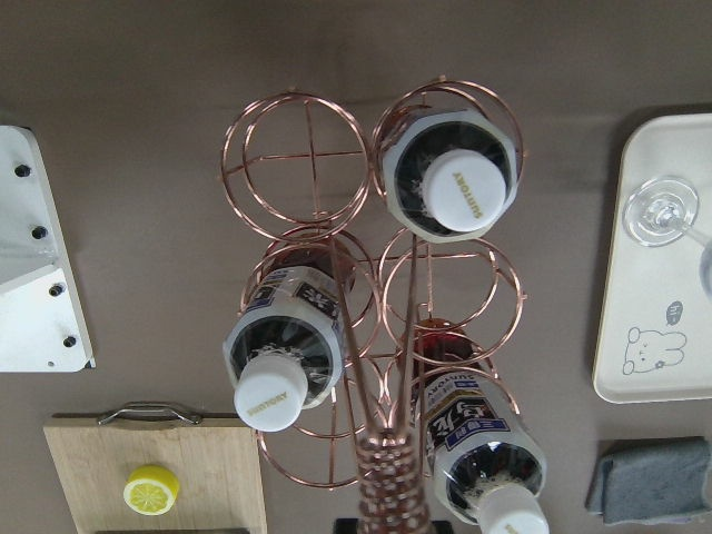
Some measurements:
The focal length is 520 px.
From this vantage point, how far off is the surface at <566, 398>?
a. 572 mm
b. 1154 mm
a.
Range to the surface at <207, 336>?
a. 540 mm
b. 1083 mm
a.
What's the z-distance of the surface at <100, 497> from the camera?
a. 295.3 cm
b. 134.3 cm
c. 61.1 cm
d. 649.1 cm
c.
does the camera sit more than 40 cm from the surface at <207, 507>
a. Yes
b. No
a.
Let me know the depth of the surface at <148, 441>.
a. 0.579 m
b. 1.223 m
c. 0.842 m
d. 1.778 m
a.
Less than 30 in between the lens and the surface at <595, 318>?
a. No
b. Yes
b.
